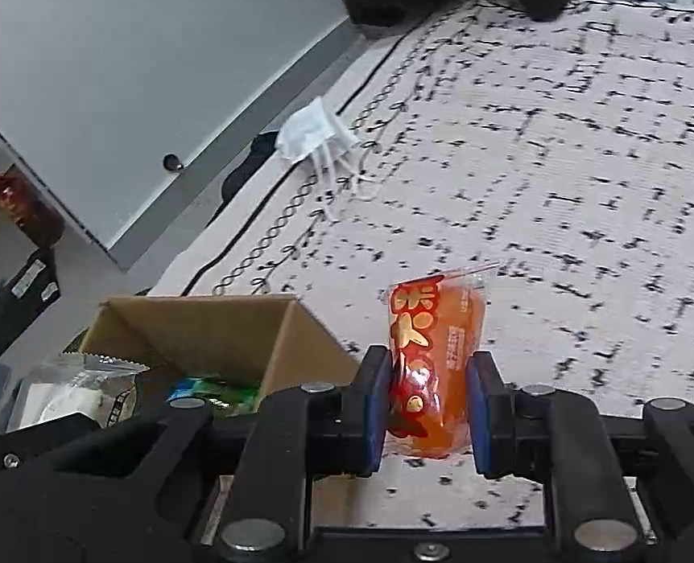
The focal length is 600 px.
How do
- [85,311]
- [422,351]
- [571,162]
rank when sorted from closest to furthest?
[422,351]
[571,162]
[85,311]

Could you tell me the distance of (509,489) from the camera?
261 millimetres

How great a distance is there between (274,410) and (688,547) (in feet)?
0.20

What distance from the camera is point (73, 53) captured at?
1.17 metres

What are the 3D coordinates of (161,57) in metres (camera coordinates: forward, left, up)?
(1.297, 0.449, 0.510)

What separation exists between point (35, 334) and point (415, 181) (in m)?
1.39

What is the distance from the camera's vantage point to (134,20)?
1.22m

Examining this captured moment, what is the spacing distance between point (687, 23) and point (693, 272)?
205mm

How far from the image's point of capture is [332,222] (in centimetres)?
43.7

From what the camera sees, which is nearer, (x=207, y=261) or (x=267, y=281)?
(x=267, y=281)

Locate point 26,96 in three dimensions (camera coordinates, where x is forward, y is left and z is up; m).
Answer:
(1.143, 0.717, 0.380)

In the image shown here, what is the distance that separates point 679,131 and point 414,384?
28.2 cm

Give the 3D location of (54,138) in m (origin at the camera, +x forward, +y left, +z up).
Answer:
(1.218, 0.671, 0.300)

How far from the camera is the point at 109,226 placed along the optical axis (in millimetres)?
1381

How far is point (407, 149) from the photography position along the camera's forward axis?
0.44 m

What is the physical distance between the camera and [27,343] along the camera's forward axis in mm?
1449

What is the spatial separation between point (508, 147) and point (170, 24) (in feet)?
3.79

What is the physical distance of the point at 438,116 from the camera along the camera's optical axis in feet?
1.45

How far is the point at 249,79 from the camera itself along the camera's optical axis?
1460 millimetres

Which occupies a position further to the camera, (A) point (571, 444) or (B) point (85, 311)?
(B) point (85, 311)

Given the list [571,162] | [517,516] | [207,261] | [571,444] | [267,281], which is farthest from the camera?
[207,261]

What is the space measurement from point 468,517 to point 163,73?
130.5 cm

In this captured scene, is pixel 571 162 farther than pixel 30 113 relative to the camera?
No
